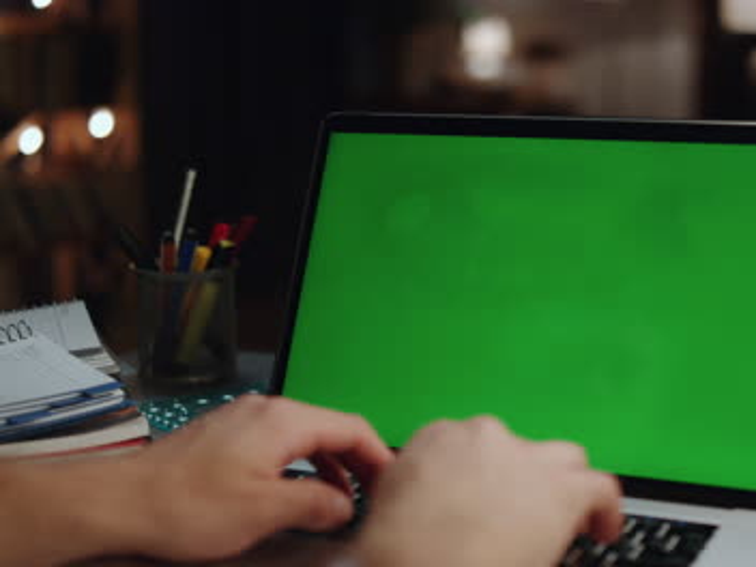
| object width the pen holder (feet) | 0.3 |
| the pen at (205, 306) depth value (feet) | 4.7 |
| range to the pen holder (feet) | 4.7 |
